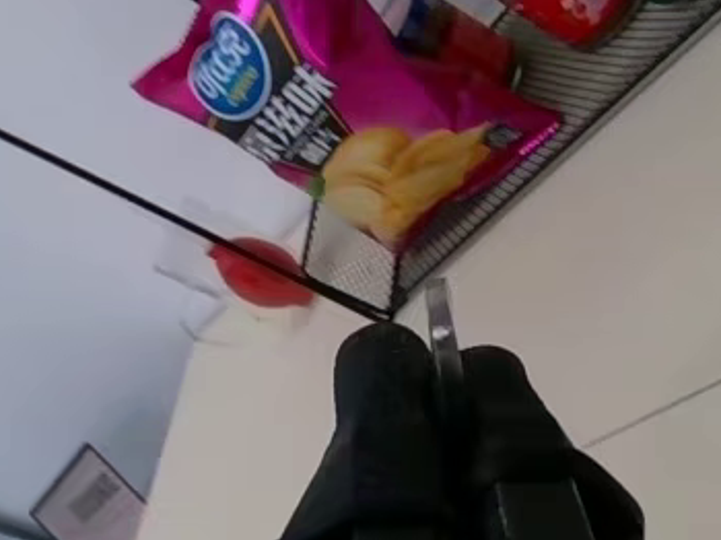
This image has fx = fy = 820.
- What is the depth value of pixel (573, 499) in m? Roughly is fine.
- 0.07 metres.
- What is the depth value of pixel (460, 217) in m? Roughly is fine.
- 0.46 metres.
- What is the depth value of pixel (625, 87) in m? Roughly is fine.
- 0.37 metres.
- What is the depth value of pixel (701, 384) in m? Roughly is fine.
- 0.26 metres.
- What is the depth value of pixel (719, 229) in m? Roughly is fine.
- 0.29 metres.
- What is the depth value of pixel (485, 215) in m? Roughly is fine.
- 0.44 metres.
